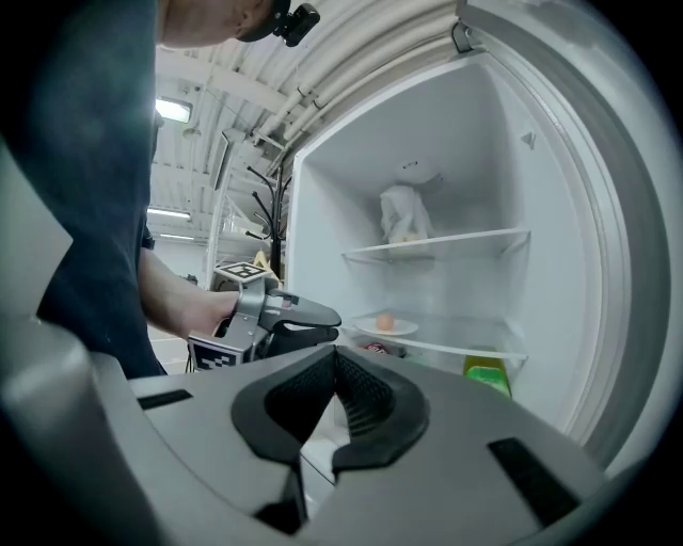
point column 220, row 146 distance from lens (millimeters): 1356
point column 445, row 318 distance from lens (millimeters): 484
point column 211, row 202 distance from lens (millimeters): 2925
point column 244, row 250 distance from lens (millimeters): 1346
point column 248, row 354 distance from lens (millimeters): 132
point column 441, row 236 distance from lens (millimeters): 510
